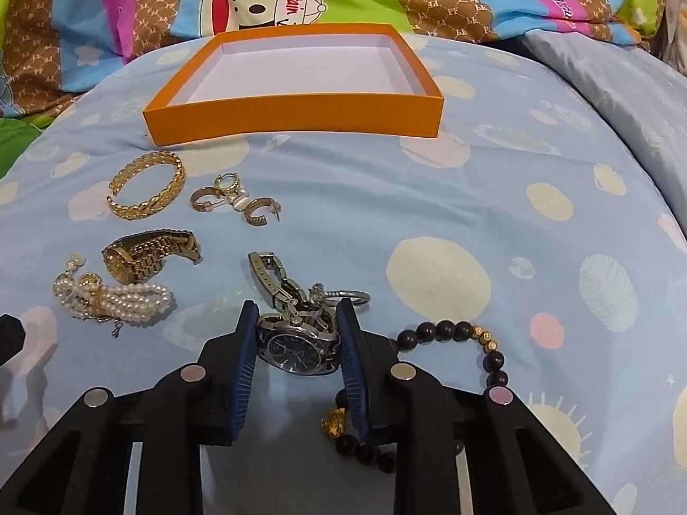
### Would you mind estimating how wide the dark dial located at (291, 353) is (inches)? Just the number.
0.8

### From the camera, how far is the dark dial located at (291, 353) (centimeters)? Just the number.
11.4

